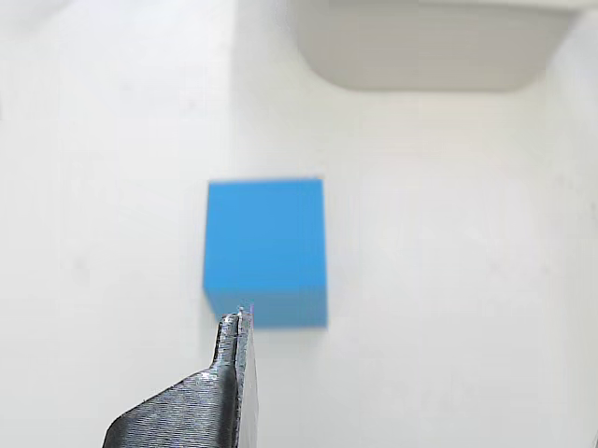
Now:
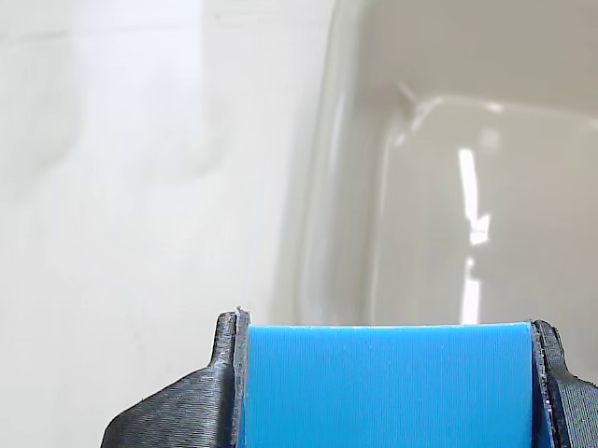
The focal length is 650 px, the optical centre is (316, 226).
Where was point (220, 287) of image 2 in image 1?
[198, 45]
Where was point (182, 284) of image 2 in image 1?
[166, 48]
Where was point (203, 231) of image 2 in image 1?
[183, 16]
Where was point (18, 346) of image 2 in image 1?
[20, 118]
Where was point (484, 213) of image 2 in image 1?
out of view
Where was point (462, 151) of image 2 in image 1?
out of view
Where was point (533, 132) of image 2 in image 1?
out of view
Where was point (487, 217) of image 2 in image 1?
out of view
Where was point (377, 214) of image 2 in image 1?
out of view
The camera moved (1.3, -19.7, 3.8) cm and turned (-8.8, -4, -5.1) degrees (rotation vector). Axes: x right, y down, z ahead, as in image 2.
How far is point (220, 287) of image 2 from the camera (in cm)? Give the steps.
Same point in image 1: (198, 45)
Lens distortion: too large to triangulate
Estimated depth ~ 31.0 cm
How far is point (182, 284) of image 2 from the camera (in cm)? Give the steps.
Same point in image 1: (166, 48)
Lens distortion: too large to triangulate
Estimated depth ~ 31.1 cm
